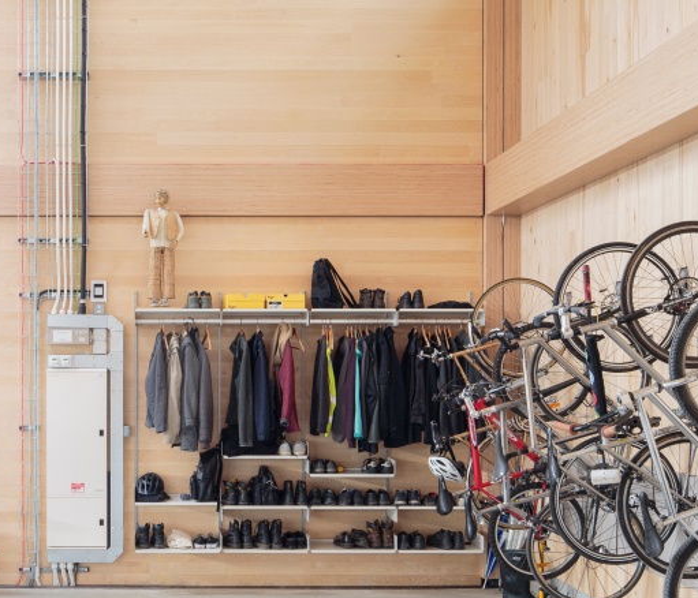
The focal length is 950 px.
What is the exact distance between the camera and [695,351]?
4.23m

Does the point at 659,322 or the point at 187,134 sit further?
the point at 187,134

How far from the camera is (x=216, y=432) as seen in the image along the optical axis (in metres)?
6.84

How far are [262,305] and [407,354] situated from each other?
109cm

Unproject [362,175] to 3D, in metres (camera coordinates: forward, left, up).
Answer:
(7.09, -0.10, 0.93)

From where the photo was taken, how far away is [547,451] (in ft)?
15.3

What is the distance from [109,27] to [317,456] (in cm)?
358

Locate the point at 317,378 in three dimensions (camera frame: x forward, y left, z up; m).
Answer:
(6.79, 0.22, -0.57)

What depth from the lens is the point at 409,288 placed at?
7164mm

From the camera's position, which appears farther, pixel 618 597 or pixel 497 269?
pixel 497 269

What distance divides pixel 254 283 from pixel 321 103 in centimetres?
146

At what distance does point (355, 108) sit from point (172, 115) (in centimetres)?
138

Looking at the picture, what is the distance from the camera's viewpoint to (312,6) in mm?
7161

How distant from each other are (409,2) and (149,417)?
3648mm

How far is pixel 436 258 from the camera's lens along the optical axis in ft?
23.5

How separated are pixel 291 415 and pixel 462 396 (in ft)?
6.30

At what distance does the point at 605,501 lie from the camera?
441 centimetres

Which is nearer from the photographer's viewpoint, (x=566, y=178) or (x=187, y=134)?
(x=566, y=178)

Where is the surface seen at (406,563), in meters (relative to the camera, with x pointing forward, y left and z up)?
(7.01, -0.42, -1.95)

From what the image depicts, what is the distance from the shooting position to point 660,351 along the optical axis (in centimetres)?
391

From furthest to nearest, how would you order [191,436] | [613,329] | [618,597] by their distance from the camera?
[191,436], [618,597], [613,329]

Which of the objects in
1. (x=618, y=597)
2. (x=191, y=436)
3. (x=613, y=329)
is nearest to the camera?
(x=613, y=329)

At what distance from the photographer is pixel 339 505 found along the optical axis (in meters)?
6.79
